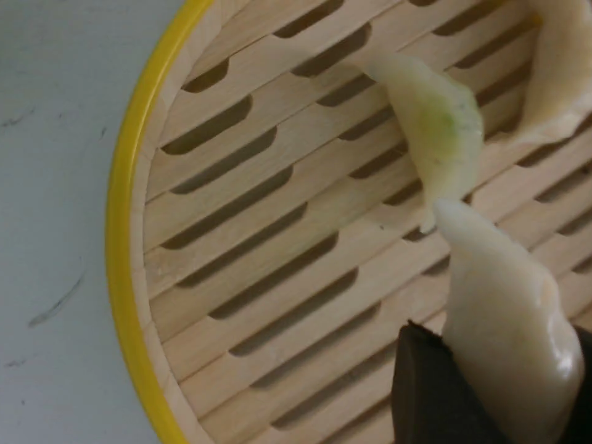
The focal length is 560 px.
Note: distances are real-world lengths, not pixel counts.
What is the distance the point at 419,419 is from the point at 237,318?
0.111m

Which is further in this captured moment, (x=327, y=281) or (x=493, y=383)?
(x=327, y=281)

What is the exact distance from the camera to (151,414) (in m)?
0.151

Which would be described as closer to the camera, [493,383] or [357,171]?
[493,383]

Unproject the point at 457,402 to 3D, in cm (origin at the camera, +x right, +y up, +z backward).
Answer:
(2.4, -2.7, -8.5)

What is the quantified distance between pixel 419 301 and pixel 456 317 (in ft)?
0.292

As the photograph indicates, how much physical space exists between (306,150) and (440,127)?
4.5cm

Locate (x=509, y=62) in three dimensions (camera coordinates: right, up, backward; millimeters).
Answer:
(77, 58, -207)

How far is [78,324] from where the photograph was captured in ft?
0.666

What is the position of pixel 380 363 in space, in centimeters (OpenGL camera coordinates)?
(2.9, -4.9, -19.4)

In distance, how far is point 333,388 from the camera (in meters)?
0.191

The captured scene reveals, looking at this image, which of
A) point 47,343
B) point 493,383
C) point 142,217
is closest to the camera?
point 493,383

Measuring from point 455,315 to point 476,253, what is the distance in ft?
0.041

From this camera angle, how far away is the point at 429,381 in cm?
9.0

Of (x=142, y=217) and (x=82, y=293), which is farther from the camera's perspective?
(x=82, y=293)

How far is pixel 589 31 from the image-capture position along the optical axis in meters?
0.191

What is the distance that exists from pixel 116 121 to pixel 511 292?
16.3 cm

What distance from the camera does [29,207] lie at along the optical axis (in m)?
0.204

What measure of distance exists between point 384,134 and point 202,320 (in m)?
0.090

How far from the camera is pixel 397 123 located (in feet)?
0.653

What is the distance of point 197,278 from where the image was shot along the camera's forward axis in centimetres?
18.5

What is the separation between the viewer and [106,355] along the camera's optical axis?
0.204 metres

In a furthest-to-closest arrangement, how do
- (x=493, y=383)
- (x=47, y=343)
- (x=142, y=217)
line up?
(x=47, y=343)
(x=142, y=217)
(x=493, y=383)
